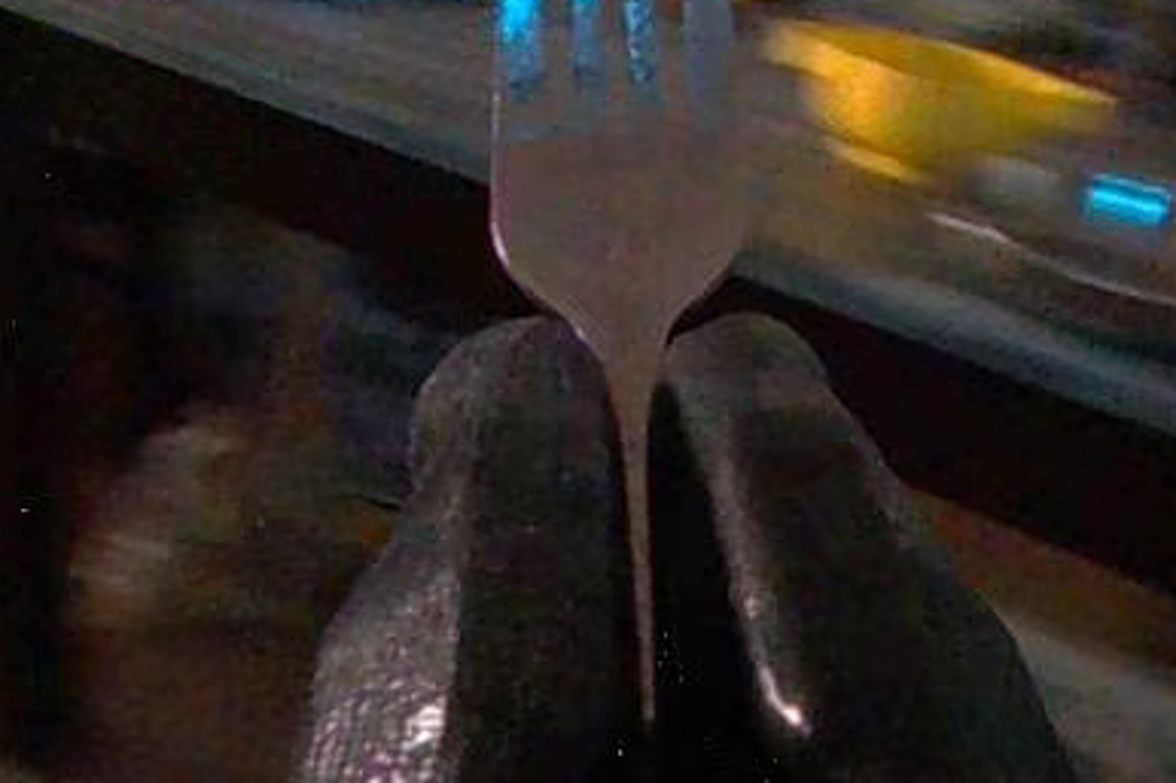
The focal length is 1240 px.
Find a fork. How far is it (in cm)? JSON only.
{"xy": [613, 175], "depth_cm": 11.2}
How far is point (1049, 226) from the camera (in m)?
0.538
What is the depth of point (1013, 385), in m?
0.455
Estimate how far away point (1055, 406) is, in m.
0.450
